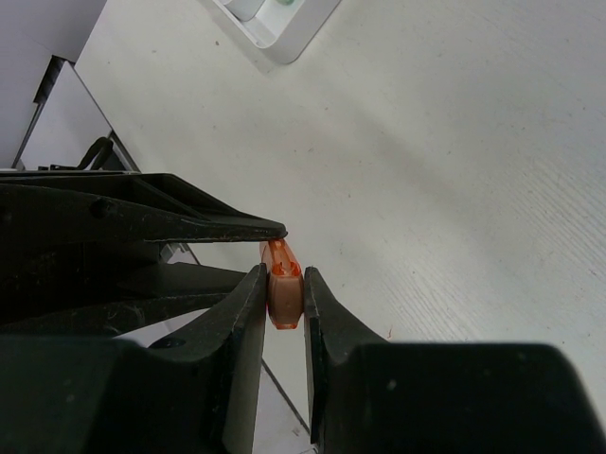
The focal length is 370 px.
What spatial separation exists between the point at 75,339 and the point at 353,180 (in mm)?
347

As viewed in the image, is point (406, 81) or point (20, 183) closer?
point (20, 183)

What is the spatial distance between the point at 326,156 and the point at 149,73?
318 mm

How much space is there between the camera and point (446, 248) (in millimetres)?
324

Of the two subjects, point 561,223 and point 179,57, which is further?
point 179,57

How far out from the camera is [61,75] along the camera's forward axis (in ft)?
2.092

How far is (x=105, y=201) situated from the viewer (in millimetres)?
145

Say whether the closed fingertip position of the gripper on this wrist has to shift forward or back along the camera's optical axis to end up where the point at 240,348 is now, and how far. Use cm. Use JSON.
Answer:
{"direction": "back", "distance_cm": 7.5}

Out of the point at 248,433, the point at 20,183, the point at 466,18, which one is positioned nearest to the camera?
the point at 248,433

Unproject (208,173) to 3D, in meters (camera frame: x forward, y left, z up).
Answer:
(0.465, 0.119, 0.074)

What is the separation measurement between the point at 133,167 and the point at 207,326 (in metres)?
0.528

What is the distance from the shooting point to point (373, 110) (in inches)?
14.09

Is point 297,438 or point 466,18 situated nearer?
point 466,18

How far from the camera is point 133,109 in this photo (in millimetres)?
541

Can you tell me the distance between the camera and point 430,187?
0.332 m

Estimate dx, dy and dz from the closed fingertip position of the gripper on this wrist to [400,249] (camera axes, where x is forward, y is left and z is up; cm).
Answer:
(19.6, -9.6, 0.1)

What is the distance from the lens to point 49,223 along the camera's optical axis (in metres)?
0.133

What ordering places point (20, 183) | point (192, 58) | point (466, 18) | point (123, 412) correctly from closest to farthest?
point (123, 412) → point (20, 183) → point (466, 18) → point (192, 58)

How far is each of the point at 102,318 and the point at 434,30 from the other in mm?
345

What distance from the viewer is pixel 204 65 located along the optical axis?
469mm

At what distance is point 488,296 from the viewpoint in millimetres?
308

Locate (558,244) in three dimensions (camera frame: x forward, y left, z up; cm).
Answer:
(28.4, -19.7, -0.9)

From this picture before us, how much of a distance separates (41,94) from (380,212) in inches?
26.55

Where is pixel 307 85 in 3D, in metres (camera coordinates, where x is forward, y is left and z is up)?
(0.395, -0.004, 0.157)

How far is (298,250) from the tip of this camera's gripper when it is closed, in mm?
250

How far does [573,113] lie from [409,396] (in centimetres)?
33.3

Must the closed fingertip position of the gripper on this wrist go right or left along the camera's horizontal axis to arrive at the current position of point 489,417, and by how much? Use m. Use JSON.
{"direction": "right", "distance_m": 0.022}
